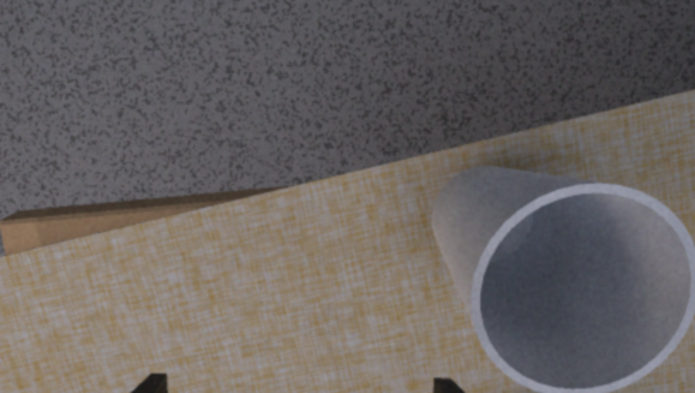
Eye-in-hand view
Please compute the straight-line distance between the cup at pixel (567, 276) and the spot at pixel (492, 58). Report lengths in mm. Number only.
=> 910
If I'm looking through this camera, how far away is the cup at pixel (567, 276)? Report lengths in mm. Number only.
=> 274
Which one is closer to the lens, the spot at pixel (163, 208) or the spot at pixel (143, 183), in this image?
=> spot at pixel (163, 208)
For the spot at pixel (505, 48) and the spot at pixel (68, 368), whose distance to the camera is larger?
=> spot at pixel (505, 48)
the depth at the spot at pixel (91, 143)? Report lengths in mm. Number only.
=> 1095
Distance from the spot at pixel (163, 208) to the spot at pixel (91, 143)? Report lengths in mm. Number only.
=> 880
